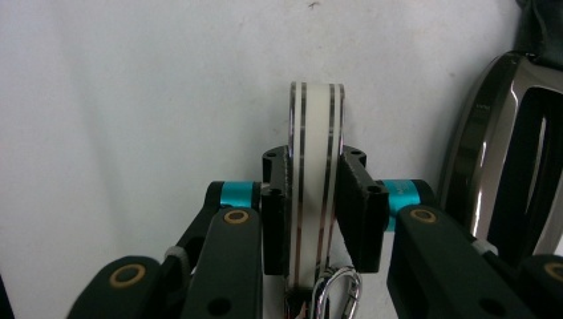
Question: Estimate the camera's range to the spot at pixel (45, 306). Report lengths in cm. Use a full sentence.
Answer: The depth of the spot at pixel (45, 306) is 12 cm.

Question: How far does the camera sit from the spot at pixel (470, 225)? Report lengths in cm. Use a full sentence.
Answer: The spot at pixel (470, 225) appears at a camera distance of 10 cm.

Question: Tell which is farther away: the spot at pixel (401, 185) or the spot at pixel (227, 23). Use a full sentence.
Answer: Checking the spot at pixel (401, 185) against the spot at pixel (227, 23), the farther from the camera turns out to be the spot at pixel (227, 23).

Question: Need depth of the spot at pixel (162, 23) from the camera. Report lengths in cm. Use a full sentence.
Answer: The camera's distance to the spot at pixel (162, 23) comes out to 11 cm.

